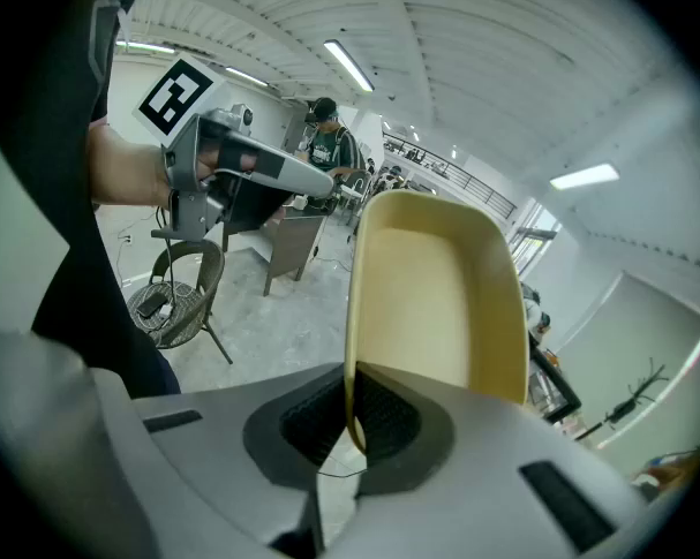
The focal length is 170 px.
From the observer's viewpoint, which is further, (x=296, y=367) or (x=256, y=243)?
(x=256, y=243)

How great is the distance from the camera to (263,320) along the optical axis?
124.1 centimetres

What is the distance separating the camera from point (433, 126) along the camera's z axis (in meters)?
2.415

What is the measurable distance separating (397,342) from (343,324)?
58.68 inches

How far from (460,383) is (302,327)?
4.444ft

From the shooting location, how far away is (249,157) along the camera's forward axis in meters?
0.112

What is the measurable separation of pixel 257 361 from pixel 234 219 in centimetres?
112.9

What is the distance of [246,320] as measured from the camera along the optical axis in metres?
1.170

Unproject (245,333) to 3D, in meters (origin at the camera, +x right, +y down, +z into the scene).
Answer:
(-0.738, 0.378, 1.091)

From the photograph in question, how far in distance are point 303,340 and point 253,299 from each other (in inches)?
21.75

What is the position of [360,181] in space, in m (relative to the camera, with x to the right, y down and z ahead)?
(0.219, -2.179, 3.557)

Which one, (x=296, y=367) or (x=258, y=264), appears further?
(x=258, y=264)

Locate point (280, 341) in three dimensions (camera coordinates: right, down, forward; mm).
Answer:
(-503, 450, 1176)

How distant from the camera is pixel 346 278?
2.187 meters

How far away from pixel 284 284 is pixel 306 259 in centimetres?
31.9

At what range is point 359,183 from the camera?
140.91 inches

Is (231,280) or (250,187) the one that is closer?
(250,187)

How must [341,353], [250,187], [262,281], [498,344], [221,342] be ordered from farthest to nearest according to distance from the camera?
1. [262,281]
2. [341,353]
3. [221,342]
4. [250,187]
5. [498,344]

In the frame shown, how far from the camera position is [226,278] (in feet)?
4.498

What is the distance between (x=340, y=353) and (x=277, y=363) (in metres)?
0.491

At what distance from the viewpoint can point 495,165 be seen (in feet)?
7.143

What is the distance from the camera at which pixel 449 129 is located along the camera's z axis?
2.294 m

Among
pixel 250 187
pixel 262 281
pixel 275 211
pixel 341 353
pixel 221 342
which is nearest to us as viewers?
pixel 250 187
